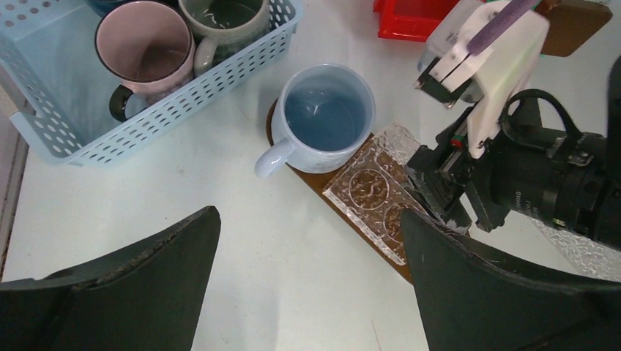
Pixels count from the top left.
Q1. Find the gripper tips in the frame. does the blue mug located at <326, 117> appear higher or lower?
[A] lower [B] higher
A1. B

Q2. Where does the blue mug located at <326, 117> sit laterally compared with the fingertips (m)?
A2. right: 0.018 metres

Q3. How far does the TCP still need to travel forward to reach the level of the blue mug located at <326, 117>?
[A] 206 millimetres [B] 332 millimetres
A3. A

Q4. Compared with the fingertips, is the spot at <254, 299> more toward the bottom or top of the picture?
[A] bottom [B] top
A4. A

